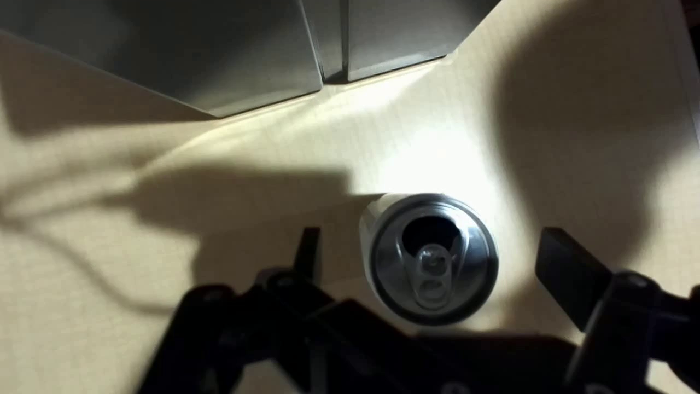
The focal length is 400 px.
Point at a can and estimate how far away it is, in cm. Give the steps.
Location: (426, 238)
Opposite edges: (363, 259), (497, 259)
Span in pixels = 497 − 363 = 134 px
Real span ≈ 5.6 cm
Distance = focal length × real span ÷ span in pixels = 400 × 5.6 ÷ 134 = 16.7 cm
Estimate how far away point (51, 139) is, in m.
0.30
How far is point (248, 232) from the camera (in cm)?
30.6
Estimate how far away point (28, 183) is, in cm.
30.2
